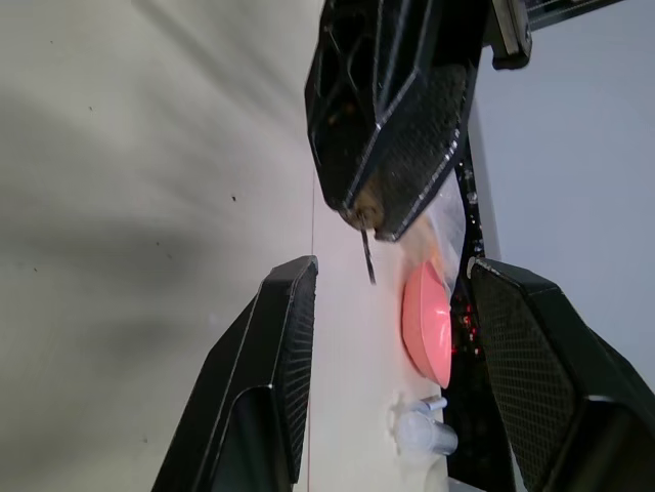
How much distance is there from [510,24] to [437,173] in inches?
2.56

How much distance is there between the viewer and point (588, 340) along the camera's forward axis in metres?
0.064

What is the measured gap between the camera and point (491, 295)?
8.8cm

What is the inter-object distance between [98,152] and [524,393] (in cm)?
14.2

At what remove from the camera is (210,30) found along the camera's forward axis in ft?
0.665

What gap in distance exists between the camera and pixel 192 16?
19.1 centimetres

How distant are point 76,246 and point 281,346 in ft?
0.303

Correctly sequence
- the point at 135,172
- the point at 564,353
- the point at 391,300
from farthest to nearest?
the point at 391,300 > the point at 135,172 > the point at 564,353

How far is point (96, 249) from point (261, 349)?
0.301 feet

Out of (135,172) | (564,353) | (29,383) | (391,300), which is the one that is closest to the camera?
(564,353)

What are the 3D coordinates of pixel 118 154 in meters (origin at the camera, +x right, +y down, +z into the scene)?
(-0.073, -0.033, 0.144)

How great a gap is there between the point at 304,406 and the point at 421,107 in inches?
2.49

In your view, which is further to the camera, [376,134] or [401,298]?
[401,298]

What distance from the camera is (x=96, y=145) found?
136 mm

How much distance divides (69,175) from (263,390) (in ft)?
0.345

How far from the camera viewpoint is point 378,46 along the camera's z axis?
0.241 feet

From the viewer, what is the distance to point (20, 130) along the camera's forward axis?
115 mm

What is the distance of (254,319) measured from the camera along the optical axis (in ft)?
0.235

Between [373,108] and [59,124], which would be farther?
[59,124]

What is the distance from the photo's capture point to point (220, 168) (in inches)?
7.78

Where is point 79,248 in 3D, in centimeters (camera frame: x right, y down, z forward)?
(-7.6, 0.1, 12.5)

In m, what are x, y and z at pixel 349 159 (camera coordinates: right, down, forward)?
(0.005, -0.017, 0.078)

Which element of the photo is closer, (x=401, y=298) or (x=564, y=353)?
(x=564, y=353)
